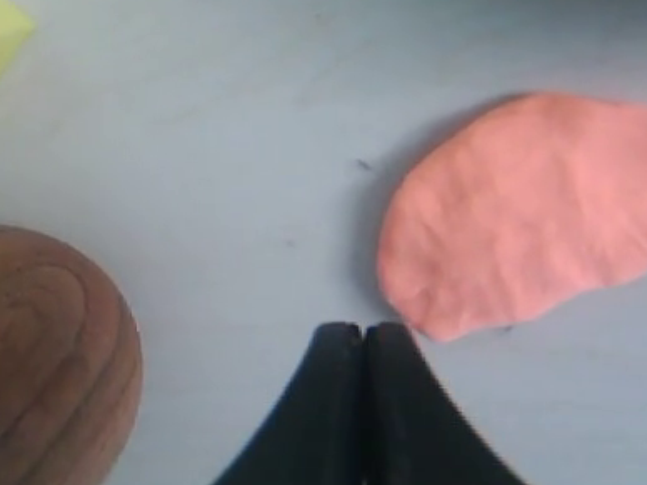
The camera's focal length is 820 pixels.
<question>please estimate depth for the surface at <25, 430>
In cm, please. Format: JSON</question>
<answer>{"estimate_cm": 16.7}</answer>
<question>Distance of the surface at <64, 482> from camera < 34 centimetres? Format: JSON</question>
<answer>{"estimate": true}</answer>
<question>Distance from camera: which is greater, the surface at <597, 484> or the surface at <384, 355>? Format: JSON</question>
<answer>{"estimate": "surface at <597, 484>"}</answer>
